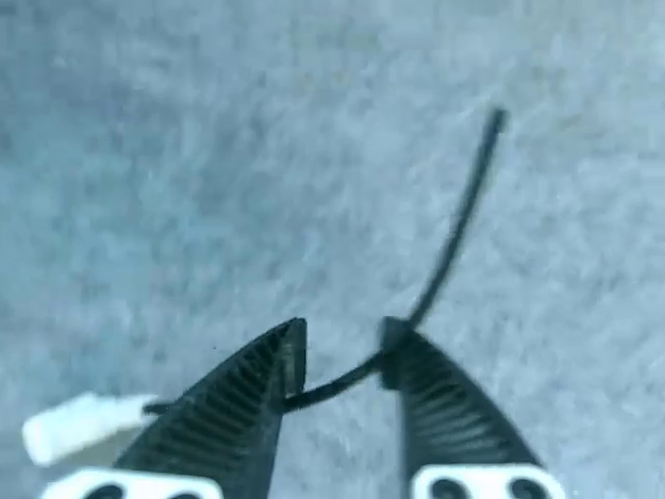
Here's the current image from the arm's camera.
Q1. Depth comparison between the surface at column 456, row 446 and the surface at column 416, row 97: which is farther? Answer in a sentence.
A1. My answer is the surface at column 416, row 97.

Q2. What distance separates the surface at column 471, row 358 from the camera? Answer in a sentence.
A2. It's roughly 0.159m from the lens.

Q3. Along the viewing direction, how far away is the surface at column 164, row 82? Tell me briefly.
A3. 0.144m, roughly.

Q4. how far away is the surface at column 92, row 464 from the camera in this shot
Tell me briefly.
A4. Around 0.156m.

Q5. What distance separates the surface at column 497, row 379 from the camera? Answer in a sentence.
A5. The depth is 0.161m.

